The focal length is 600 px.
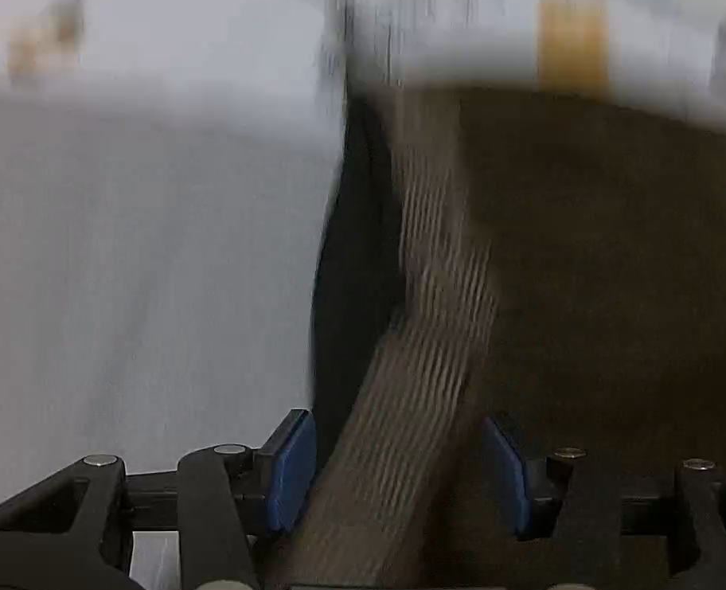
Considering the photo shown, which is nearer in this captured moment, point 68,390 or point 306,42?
point 68,390

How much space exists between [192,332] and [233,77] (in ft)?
0.568

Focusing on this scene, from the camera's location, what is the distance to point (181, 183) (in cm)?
29.6

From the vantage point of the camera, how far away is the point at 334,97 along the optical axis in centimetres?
33.8

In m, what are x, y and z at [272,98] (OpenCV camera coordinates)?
(-0.054, -0.115, 0.334)

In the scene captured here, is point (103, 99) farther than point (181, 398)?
Yes

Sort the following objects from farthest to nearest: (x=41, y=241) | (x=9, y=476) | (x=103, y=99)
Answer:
(x=103, y=99) > (x=41, y=241) > (x=9, y=476)

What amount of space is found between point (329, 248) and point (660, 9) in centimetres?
41.3

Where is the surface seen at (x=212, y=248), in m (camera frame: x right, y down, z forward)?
(-0.073, -0.022, 0.278)

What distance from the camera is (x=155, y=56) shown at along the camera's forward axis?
1.142ft

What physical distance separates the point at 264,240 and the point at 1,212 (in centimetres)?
15.2

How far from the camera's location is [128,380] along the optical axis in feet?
0.787

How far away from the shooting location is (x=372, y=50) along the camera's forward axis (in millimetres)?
366

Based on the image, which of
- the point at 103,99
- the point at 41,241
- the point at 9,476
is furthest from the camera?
the point at 103,99

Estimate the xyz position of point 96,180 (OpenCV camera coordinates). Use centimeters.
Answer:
(-14.5, -6.1, 29.4)

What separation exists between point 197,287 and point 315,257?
5.8 cm

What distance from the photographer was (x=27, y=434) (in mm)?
222

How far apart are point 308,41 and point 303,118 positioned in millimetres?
77

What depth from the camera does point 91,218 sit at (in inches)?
11.08

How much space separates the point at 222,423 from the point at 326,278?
0.266 feet

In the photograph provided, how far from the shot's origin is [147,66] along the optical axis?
34.3 cm

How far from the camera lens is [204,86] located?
33.6 centimetres
